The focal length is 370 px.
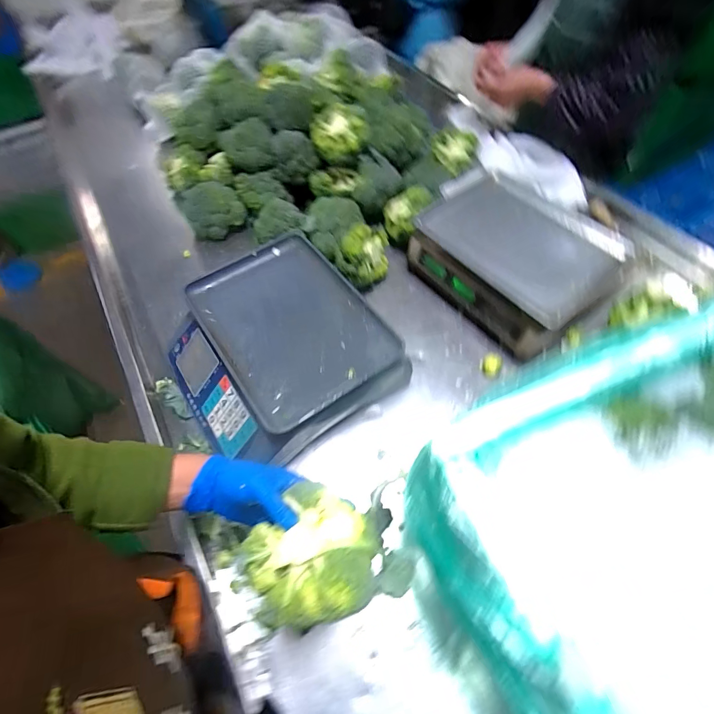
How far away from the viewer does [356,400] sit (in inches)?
23.44

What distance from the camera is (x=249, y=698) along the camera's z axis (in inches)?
17.98

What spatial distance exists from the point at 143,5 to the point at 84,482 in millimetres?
2173

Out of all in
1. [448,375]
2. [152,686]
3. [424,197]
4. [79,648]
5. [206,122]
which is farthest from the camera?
[206,122]

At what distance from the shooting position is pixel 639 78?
0.73 meters

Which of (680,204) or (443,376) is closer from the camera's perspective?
(443,376)

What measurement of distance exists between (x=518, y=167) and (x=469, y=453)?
0.87 m

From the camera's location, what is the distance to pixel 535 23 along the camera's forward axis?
868 mm

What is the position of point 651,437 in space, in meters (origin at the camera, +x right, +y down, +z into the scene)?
(0.285, 0.078, 0.362)

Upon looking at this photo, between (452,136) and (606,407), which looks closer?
(606,407)

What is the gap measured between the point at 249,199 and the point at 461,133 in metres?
0.54

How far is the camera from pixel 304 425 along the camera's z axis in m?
0.56

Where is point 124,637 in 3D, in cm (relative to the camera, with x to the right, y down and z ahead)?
(-16.3, 19.7, 26.3)

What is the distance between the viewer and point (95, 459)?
384 millimetres

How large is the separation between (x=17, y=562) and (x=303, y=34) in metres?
1.48

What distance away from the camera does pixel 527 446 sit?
385 millimetres

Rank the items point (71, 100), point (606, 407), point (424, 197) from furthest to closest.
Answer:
point (71, 100) → point (424, 197) → point (606, 407)

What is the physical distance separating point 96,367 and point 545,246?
7.335 feet

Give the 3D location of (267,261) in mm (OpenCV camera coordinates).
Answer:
(-164, -175, 686)

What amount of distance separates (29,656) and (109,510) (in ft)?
0.62

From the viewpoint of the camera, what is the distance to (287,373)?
0.57 metres

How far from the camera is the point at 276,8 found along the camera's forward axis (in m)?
1.21
